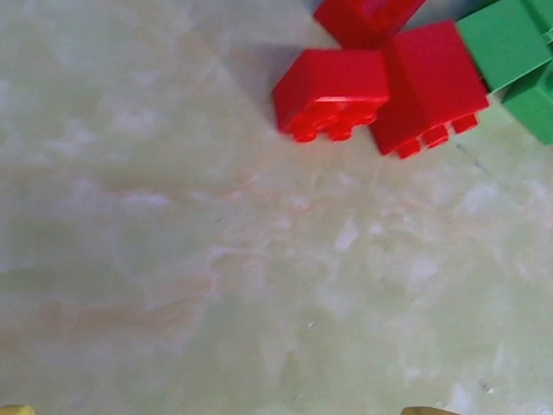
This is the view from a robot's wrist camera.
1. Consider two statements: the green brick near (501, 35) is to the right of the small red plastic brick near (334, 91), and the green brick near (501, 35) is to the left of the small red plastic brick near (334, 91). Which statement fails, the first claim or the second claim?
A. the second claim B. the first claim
A
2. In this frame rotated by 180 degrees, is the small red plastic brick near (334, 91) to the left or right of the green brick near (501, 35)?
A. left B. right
B
